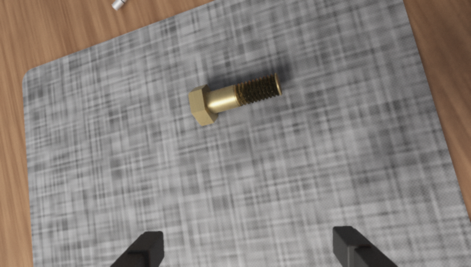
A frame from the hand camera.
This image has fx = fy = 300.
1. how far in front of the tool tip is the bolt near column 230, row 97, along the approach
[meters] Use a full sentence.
Along the tool axis, the bolt near column 230, row 97 sits beyond the tool tip by 0.049 m.
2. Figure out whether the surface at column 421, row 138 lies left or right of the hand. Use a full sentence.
From the hand's current position, the surface at column 421, row 138 is to the right.
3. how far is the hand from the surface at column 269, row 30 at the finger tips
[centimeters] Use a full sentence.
The distance separating the surface at column 269, row 30 from the fingertips is 14.5 cm.
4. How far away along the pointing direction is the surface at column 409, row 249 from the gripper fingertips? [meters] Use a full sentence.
Ignoring sideways offset, the surface at column 409, row 249 is ahead of the fingertips along the approach axis by 0.024 m.
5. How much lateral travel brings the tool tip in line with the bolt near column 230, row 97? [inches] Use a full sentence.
The left-right offset of the bolt near column 230, row 97 with respect to the end effector is 0.4 in to the left.
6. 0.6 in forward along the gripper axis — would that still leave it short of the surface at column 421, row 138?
yes
